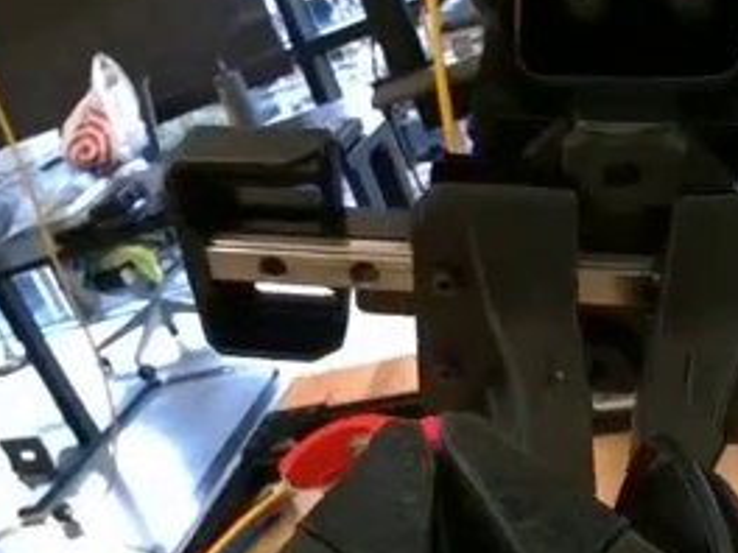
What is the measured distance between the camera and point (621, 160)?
184 millimetres

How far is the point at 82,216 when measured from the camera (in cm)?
239.5

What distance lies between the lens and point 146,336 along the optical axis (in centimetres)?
359.4

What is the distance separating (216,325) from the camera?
21.6 centimetres

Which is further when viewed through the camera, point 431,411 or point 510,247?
point 431,411

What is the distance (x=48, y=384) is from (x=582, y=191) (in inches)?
123.03

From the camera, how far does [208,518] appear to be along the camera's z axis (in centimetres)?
68.9

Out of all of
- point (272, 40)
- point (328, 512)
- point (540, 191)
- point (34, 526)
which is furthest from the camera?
point (272, 40)

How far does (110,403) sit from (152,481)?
67.0 centimetres

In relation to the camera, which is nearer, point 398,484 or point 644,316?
point 398,484

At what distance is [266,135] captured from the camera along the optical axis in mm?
193

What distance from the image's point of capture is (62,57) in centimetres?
340.8

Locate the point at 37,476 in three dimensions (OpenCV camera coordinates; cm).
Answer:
(-114.3, 68.9, 303.4)

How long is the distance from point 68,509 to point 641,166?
2.896 meters

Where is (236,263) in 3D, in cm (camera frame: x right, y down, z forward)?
(-3.0, -0.3, 20.2)

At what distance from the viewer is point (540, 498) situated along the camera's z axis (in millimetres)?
79

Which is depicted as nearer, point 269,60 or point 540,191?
point 540,191

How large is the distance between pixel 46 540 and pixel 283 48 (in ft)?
6.051

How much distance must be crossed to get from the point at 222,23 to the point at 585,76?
3246 mm

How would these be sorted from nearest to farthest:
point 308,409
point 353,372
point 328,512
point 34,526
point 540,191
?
point 328,512, point 540,191, point 308,409, point 353,372, point 34,526

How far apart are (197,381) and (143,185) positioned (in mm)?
1145

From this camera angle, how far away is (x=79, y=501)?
9.196ft

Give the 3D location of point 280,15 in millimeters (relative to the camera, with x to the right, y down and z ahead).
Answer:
(-314, -913, 3193)
